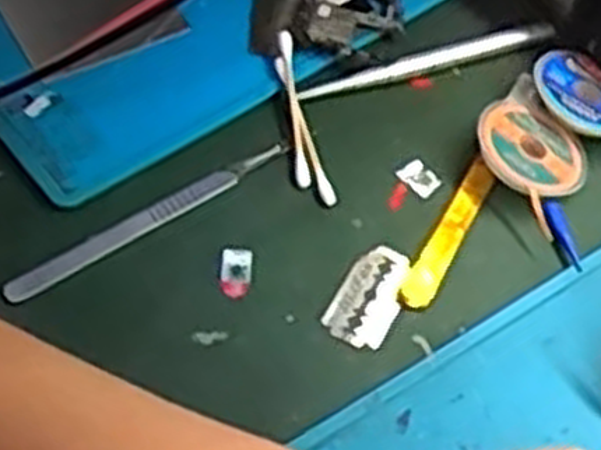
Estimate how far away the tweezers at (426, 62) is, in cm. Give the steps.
Opposite edges: (299, 99), (553, 29)
Actual span across the line of sight ≈ 10.7 cm
Apparent span = sqrt((553 - 299)^2 + (99 - 29)^2) = 263 px
Focal length ≈ 1120 px
Distance from the camera = focal length * actual span / apparent span = 1120 * 10.7 / 263 = 45.6 cm
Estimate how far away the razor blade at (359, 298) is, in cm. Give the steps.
Opposite edges: (397, 251), (344, 344)
Actual span across the line of sight ≈ 3.9 cm
Apparent span = sqrt((397 - 344)^2 + (344 - 251)^2) = 107 px
Distance from the camera = focal length * actual span / apparent span = 1120 * 3.9 / 107 = 40.8 cm
